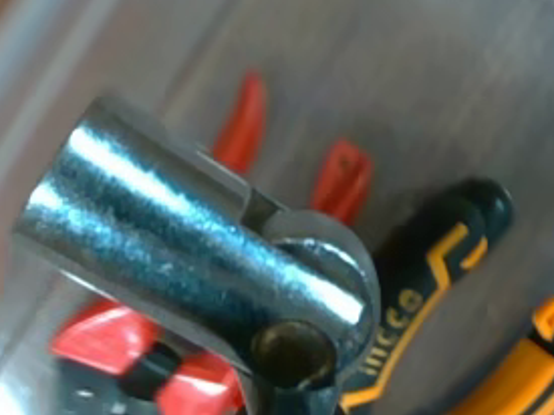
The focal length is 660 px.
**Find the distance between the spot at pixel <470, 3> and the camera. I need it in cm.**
20

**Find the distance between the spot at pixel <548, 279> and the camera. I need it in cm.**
21

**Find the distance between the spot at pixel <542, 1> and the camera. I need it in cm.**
20

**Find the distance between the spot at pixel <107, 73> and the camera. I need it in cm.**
19

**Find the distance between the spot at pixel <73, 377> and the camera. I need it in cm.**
18

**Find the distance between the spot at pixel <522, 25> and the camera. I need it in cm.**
20

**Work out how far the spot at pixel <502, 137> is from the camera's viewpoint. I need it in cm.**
20

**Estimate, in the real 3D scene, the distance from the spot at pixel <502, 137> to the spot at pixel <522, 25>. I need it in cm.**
4

